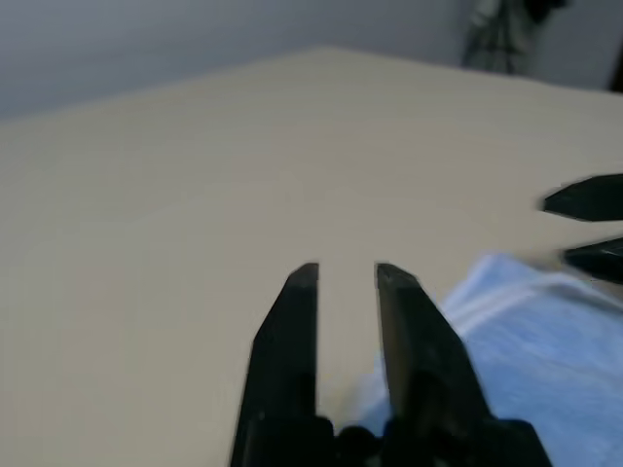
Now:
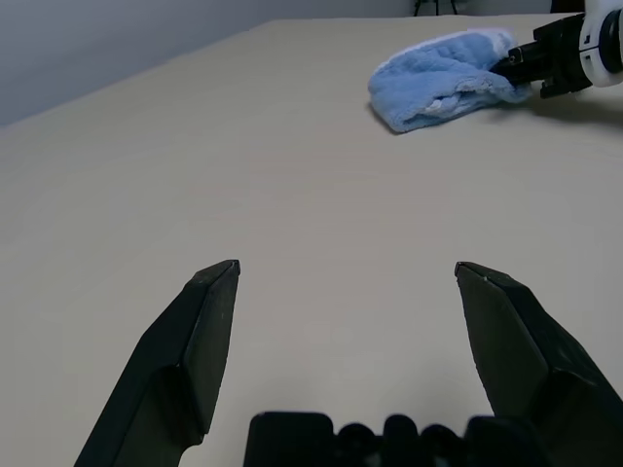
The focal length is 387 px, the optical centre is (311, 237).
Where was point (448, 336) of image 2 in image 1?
out of view
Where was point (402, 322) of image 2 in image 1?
out of view
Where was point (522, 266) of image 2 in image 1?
out of view
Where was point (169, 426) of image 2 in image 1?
on the gripper
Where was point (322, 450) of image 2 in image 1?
on the gripper
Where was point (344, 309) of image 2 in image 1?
out of view
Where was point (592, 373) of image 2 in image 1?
on the gripper
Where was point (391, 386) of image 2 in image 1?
out of view
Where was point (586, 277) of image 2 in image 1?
out of view
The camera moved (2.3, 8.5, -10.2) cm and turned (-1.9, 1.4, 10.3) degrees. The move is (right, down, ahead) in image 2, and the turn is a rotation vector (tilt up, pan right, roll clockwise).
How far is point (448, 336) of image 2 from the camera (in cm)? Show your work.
Same point in image 1: out of view, so can't triangulate
Estimated depth ≈ 22.4 cm
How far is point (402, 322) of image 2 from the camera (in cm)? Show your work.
Same point in image 1: out of view, so can't triangulate
Estimated depth ≈ 23.6 cm
